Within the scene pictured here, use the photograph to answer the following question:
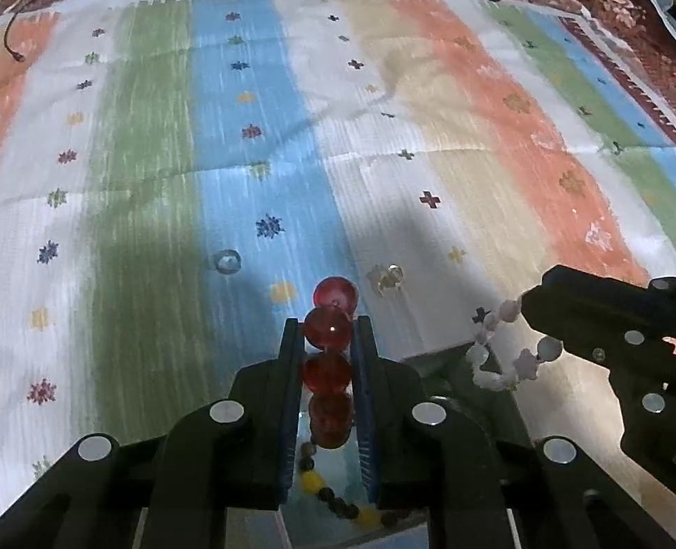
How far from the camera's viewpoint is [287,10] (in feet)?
1.732

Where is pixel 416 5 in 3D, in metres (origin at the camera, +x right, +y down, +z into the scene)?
(0.133, -0.437, 0.592)

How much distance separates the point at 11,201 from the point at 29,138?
8.9 cm

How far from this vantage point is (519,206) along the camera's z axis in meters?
0.390

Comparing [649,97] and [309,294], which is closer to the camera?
[309,294]

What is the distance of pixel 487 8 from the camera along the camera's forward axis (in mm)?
640

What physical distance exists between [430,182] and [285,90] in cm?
18.9

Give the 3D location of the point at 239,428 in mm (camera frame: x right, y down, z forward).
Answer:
(-18, 29, 74)

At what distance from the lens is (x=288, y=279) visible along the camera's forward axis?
32.1 cm

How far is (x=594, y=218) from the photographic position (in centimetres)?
40.3

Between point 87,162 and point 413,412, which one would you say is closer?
point 413,412

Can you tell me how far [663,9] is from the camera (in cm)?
75.7

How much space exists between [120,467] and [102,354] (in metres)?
0.233

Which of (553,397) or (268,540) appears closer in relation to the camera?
(268,540)

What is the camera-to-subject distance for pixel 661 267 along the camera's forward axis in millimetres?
379

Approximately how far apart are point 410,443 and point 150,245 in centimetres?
29.1

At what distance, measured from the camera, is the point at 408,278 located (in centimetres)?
33.3

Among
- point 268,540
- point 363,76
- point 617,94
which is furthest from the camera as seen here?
point 617,94

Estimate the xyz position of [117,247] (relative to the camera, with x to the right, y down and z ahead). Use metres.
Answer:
(-0.174, -0.018, 0.306)

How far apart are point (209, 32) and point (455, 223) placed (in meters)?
0.398

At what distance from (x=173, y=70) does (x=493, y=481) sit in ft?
1.645

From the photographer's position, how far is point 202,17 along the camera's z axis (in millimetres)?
494

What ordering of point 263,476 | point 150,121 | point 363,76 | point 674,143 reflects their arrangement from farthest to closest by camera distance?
1. point 674,143
2. point 363,76
3. point 150,121
4. point 263,476
